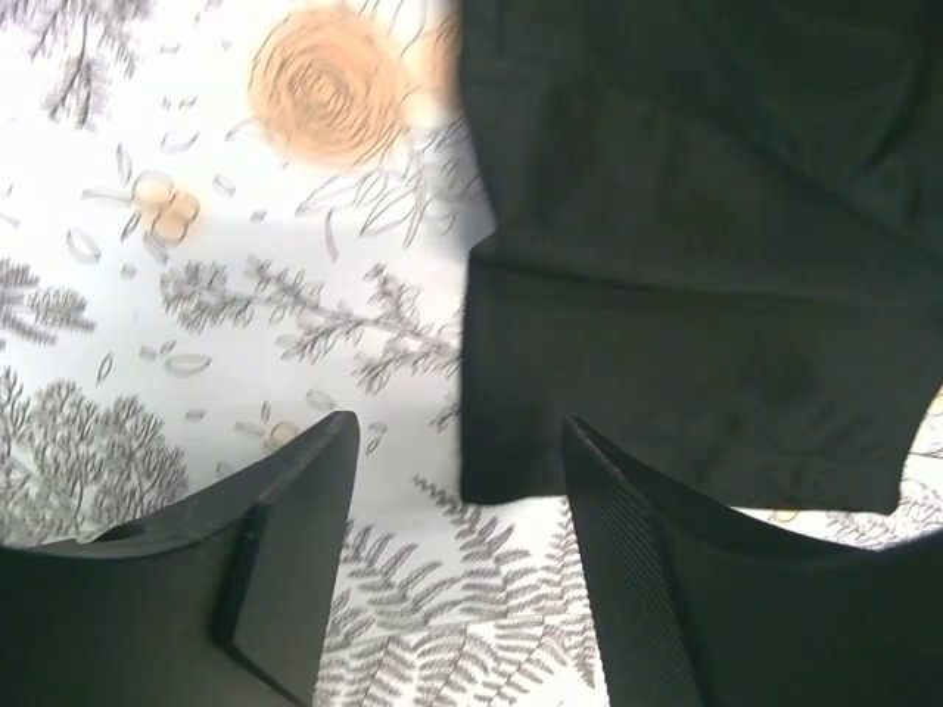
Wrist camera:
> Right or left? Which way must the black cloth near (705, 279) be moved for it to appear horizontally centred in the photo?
left
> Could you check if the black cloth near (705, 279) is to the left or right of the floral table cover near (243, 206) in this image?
right
